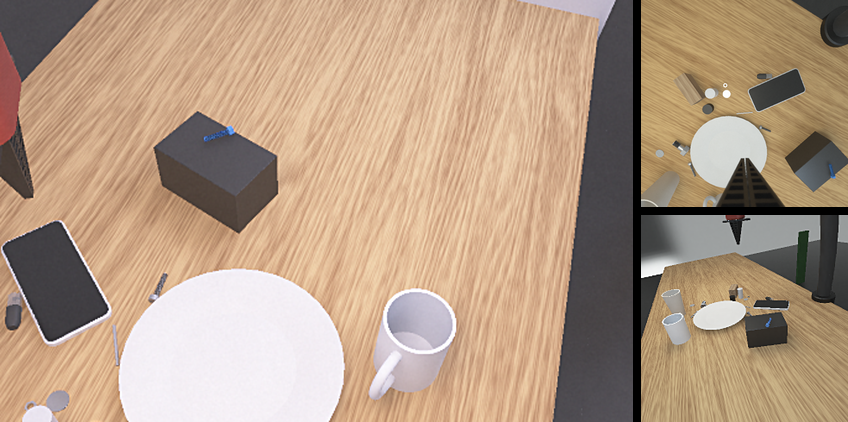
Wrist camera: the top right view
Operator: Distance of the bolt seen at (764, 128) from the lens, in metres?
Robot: 0.355
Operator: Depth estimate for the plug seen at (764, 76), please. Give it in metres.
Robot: 0.330
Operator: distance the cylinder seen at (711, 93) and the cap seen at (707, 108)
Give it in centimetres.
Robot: 5.0
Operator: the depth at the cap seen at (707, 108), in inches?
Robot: 12.9
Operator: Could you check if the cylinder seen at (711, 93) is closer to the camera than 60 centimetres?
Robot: yep
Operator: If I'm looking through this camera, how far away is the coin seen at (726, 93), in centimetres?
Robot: 34.4
